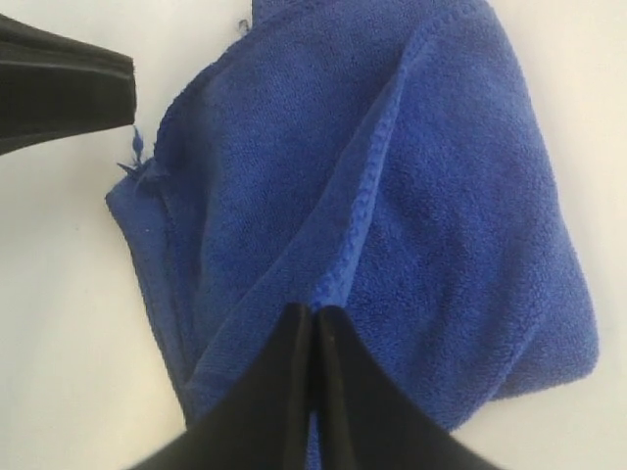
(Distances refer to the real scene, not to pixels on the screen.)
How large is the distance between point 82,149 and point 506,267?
0.699ft

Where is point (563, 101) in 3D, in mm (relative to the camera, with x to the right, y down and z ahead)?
(100, -45, 195)

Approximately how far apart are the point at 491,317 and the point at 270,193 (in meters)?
0.090

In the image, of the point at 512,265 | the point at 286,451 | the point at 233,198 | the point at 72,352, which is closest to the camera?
the point at 286,451

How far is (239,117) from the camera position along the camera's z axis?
0.190m

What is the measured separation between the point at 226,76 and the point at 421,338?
4.86 inches

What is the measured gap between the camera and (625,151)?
18.5cm

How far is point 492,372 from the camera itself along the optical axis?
15.8 cm

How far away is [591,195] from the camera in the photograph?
18.6 cm

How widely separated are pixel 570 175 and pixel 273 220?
116 millimetres

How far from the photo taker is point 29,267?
250 millimetres

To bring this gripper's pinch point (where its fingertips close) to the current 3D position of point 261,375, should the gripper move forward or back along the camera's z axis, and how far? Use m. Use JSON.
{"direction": "back", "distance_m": 0.037}

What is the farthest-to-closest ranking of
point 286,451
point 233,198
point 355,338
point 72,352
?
point 72,352, point 233,198, point 355,338, point 286,451

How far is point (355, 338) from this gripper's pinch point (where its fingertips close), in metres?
0.025

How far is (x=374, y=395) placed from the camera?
3.09 inches

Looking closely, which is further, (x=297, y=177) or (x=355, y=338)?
(x=297, y=177)

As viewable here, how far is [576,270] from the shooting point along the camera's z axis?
0.164m

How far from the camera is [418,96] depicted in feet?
0.595

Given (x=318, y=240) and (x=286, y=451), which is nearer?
(x=286, y=451)

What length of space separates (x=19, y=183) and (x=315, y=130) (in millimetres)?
176

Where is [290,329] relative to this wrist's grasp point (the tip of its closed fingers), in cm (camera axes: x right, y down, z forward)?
(-0.4, -0.8, -2.0)

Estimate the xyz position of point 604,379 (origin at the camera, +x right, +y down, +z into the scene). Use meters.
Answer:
(0.104, 0.059, 0.174)

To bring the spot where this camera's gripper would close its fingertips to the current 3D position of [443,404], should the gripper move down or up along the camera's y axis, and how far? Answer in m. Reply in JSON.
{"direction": "down", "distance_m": 0.032}

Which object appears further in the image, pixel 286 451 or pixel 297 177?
pixel 297 177

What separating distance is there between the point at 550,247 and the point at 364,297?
64 mm

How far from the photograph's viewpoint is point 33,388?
237 millimetres

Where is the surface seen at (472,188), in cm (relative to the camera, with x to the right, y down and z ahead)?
(5.7, -0.9, 17.2)
